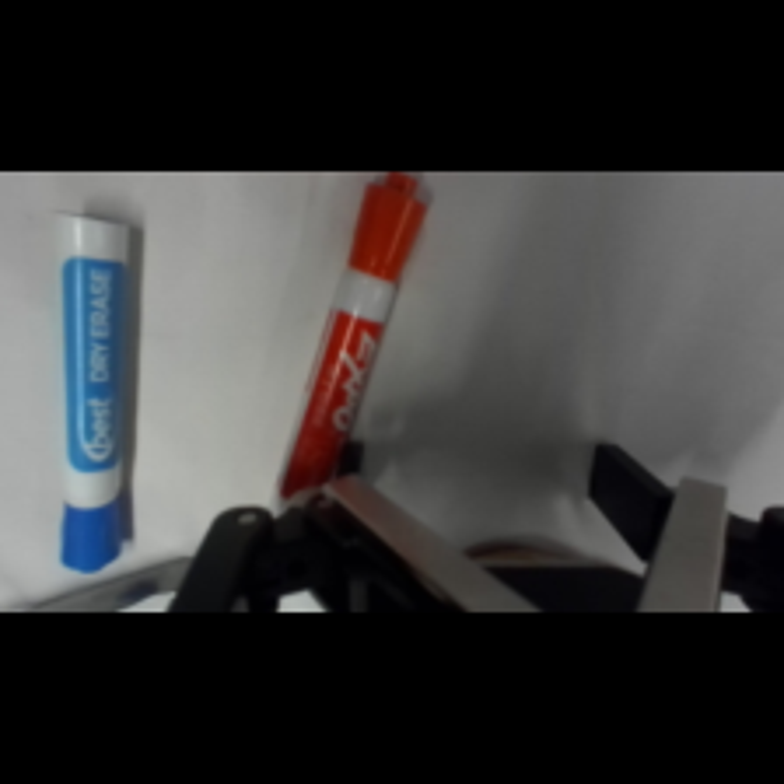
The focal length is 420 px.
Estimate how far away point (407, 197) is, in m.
0.118
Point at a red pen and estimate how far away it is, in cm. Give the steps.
Location: (390, 222)
Edges: (327, 333), (377, 349)
Size in pixels = √((377 - 327)² + (349 - 333)²) = 52 px
True size ≈ 1.6 cm
Distance = focal length · true size / size in pixels = 420 · 1.6 / 52 = 12.9 cm
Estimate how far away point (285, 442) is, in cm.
14.2
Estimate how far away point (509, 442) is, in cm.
14.3
